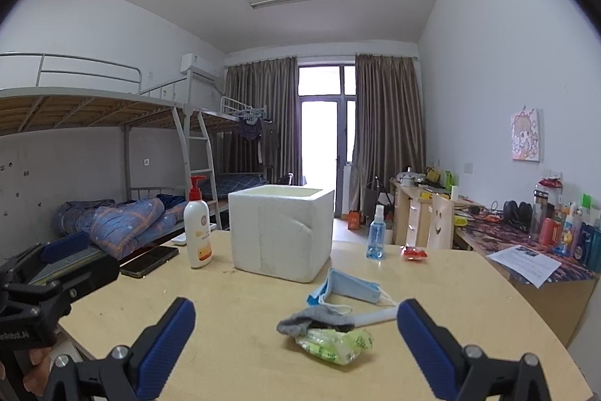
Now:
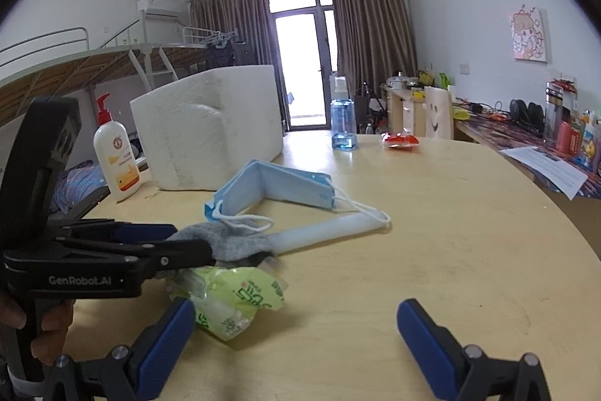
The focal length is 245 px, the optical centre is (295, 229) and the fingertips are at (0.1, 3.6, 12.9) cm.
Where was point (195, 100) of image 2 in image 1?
[294, 217]
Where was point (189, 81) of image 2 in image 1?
[292, 201]
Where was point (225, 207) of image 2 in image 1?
[324, 298]
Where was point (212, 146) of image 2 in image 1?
[299, 252]
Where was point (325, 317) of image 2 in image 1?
[384, 357]
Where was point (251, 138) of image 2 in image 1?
[320, 248]
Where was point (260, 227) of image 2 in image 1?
[344, 311]
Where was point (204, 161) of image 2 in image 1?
[289, 260]
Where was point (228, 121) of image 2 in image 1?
[313, 237]
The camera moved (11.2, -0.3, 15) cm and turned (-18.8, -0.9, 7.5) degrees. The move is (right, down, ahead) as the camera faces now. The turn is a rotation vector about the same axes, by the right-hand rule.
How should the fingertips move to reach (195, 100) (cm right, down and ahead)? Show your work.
In image 1: (294, 217)
Lens distortion: too large to triangulate
Depth ≈ 24.4 cm
Right of the camera ≈ -12.0 cm
Down from the camera ≈ -15.4 cm
From the fingertips = (right, down, depth) − fingertips = (-12.0, -15.4, 24.4) − (0.1, 3.6, 12.9) = (-12.1, -19.0, 11.5) cm
Between the fingers? no
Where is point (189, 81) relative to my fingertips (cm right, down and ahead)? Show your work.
In image 1: (292, 201)
Lens distortion: too large to triangulate
Depth ≈ 23.0 cm
Right of the camera ≈ -12.6 cm
Down from the camera ≈ -17.4 cm
From the fingertips = (right, down, depth) − fingertips = (-12.6, -17.4, 23.0) − (0.1, 3.6, 12.9) = (-12.7, -21.0, 10.1) cm
Between the fingers? no
